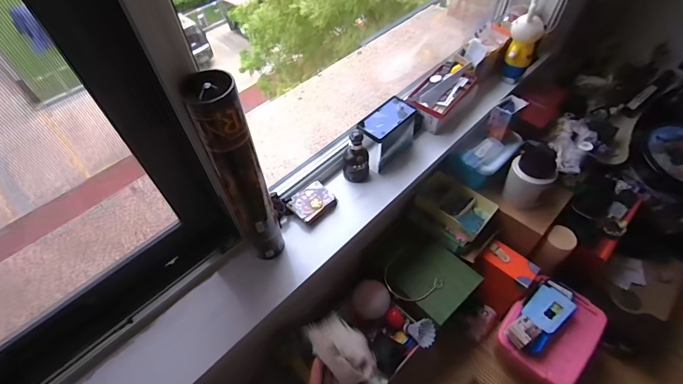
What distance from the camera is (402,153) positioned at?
87.7 cm

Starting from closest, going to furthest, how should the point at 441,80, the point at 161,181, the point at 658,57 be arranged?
the point at 161,181 < the point at 441,80 < the point at 658,57

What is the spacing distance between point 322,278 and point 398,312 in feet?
0.699

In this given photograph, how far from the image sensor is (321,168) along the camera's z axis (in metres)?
0.788

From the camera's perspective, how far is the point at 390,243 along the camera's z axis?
990mm

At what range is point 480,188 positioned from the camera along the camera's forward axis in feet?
3.326

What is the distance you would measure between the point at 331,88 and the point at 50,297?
82.4 centimetres

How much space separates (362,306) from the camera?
944mm

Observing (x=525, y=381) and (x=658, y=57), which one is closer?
(x=525, y=381)

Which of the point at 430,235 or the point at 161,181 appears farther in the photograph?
the point at 430,235

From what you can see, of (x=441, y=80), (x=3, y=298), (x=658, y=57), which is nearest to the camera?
(x=3, y=298)

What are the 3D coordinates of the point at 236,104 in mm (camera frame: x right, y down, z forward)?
(-131, -110, 449)

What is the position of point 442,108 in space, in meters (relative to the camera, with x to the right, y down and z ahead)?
(0.246, -0.204, 0.875)

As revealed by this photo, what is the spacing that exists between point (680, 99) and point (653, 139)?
0.865ft

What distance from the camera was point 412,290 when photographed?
92.9 centimetres

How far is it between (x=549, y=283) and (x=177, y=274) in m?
0.924

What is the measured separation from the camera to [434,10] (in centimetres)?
132.4

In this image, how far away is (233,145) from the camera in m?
0.481

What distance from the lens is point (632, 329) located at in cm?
98.5

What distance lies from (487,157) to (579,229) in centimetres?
32.4

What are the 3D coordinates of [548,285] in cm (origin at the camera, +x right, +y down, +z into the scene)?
(55.4, 25.1, 96.0)

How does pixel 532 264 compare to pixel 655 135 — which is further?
pixel 655 135

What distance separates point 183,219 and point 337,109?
518mm
